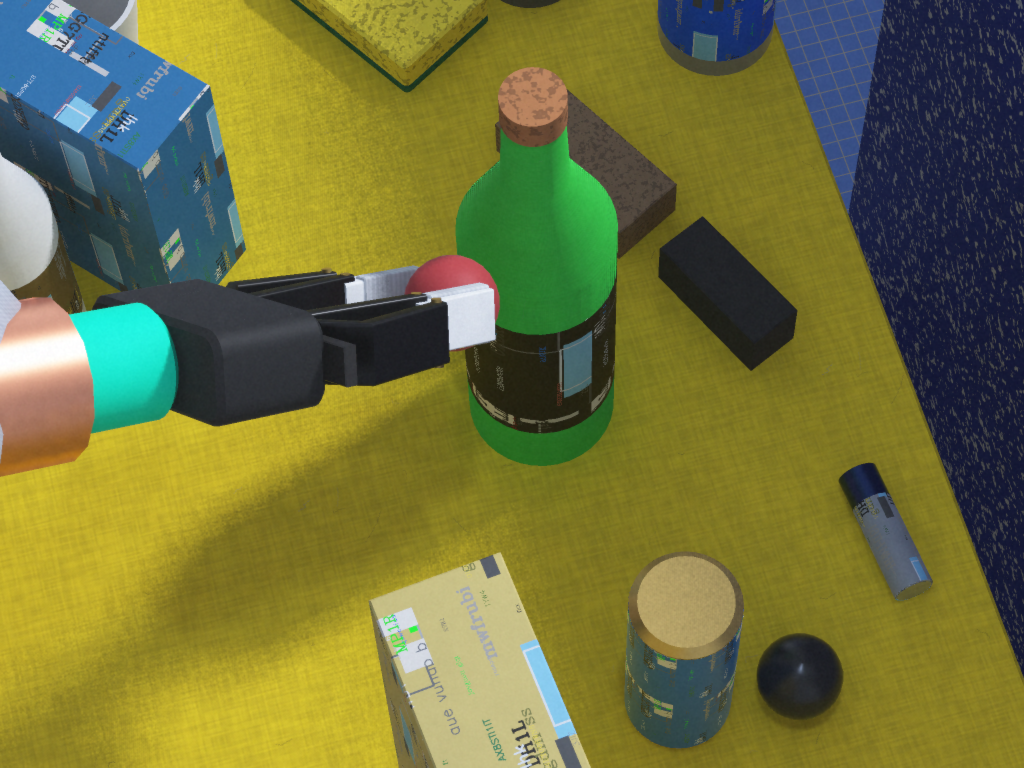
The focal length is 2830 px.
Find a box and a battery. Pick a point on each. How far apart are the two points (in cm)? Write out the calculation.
Box: pixel (727, 293), depth ≈ 147.6 cm
Battery: pixel (885, 531), depth ≈ 142.8 cm
Difference across the image ≈ 14.4 cm
Depth difference = 147.6 - 142.8 = 4.8 cm
Straight-line distance = sqrt(difference across the image^2 + depth difference^2) = sqrt(14.4^2 + 4.8^2) = 15.2 cm
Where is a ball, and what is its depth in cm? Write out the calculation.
Location: (799, 676)
Opposite edges: (756, 676), (842, 676)
Size in the image = 842 - 756 = 86 px
Real size ≈ 4.2 cm
Depth = focal length * real size / size in the image = 2830 * 4.2 / 86 = 138.2 cm
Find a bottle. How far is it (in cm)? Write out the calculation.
Location: (542, 283)
Opposite edges: (483, 266), (616, 266)
Size in the image = 616 - 483 = 133 px
Real size ≈ 6.5 cm
Depth = focal length * real size / size in the image = 2830 * 6.5 / 133 = 138.3 cm
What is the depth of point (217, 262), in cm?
150.5
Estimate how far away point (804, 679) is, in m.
1.373
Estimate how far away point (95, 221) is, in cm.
145.5
